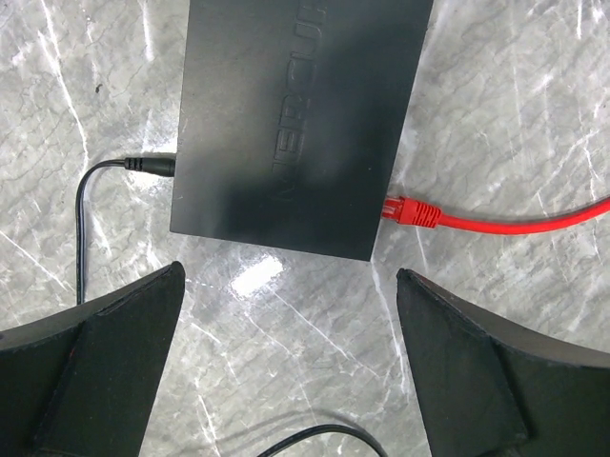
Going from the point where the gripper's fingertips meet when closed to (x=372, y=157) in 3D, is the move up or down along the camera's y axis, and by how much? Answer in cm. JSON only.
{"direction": "up", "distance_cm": 5.2}

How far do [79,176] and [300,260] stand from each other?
125 millimetres

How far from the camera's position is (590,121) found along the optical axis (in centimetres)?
20.0

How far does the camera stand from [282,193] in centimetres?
17.5

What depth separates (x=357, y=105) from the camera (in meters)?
0.17

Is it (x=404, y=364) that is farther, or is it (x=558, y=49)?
(x=404, y=364)

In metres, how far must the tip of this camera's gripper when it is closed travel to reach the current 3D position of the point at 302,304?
0.08

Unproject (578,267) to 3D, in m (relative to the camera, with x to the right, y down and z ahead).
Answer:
(0.168, 0.022, 0.226)

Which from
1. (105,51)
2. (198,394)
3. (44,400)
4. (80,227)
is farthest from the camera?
(198,394)

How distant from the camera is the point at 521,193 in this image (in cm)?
21.0

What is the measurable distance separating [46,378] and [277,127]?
0.13 meters

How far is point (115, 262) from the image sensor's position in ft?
0.68

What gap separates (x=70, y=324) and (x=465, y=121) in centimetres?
19.5

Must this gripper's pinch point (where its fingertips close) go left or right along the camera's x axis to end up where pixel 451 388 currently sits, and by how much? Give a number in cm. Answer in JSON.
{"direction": "right", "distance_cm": 4.3}

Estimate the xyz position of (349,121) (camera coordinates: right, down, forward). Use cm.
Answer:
(2.1, -4.9, 16.8)

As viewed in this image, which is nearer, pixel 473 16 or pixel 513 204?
pixel 473 16

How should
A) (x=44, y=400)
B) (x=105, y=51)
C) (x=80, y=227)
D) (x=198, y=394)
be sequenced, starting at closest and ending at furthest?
(x=44, y=400) < (x=105, y=51) < (x=80, y=227) < (x=198, y=394)

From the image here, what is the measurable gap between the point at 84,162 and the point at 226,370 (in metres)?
0.14

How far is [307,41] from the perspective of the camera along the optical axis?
0.16 m

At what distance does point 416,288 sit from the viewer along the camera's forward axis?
0.402ft

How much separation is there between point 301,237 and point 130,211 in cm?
9.4

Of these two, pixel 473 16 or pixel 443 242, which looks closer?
pixel 473 16

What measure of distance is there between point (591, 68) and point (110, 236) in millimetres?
270

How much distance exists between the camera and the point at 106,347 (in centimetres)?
9.2

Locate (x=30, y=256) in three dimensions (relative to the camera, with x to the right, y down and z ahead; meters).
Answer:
(-0.149, 0.014, 0.202)

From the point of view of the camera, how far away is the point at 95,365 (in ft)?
0.29

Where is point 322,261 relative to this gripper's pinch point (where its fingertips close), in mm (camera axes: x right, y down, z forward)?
(17, 0, 65)
